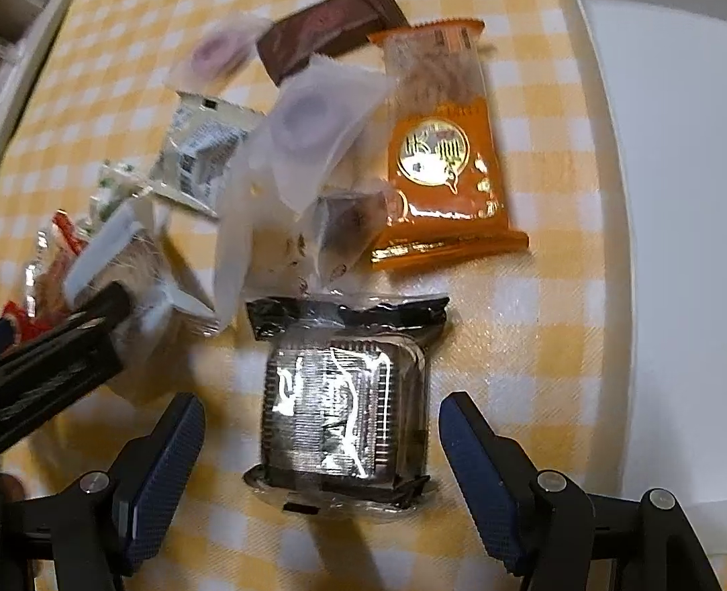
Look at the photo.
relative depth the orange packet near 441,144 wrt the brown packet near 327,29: -4.5 cm
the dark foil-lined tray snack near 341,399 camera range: 14.1 cm
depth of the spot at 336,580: 15.3 cm
